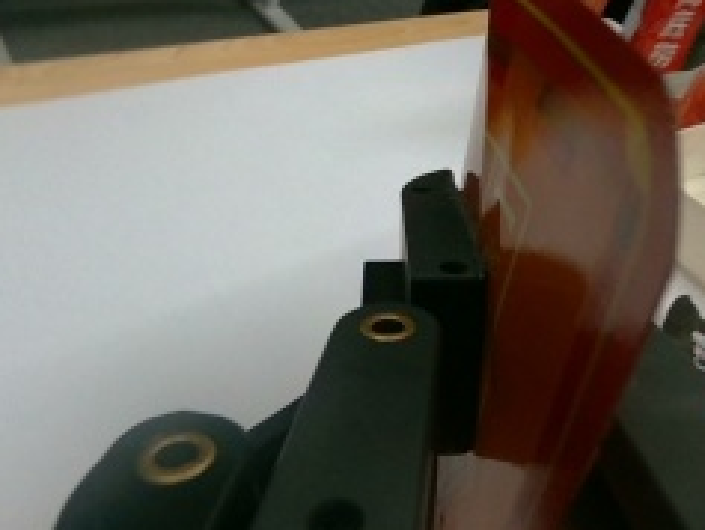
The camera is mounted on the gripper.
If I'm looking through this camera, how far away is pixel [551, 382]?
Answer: 6 cm.
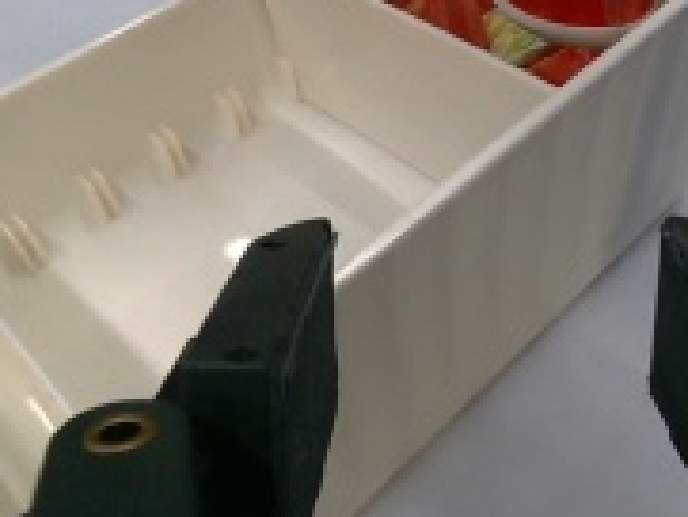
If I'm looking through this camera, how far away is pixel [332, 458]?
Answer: 16 cm.
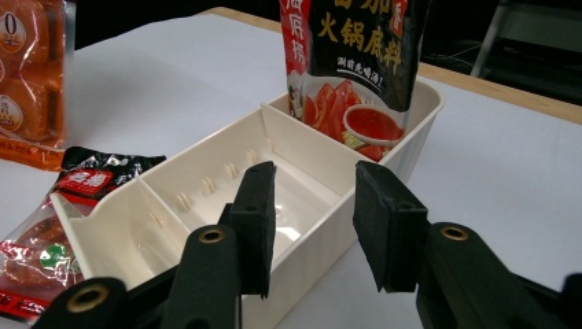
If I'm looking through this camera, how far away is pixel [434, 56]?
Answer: 177 cm.
